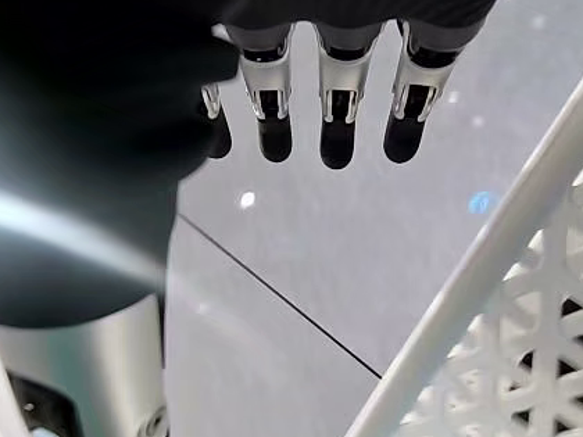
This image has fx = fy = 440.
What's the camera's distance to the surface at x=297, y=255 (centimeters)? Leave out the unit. 78.9
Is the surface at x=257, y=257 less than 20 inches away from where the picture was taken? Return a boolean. False
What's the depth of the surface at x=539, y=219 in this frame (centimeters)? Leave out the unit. 14.8
